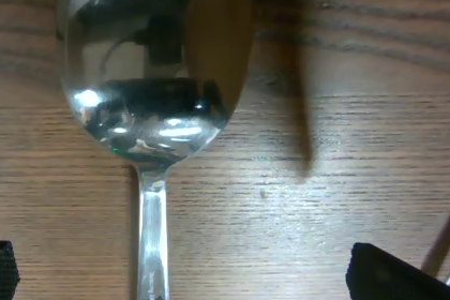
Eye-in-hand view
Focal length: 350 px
How far left/right must the TCP travel to sit in line with the spoon @ (x=154, y=59)? Looks like 0.5 centimetres left.
For this image, determine the depth of the spoon @ (x=154, y=59). Maybe 7.4 centimetres.
Teleop check: in the wrist view, should I jog up or down to line up with the spoon @ (x=154, y=59), and how far? 5.4 centimetres up in the wrist view.
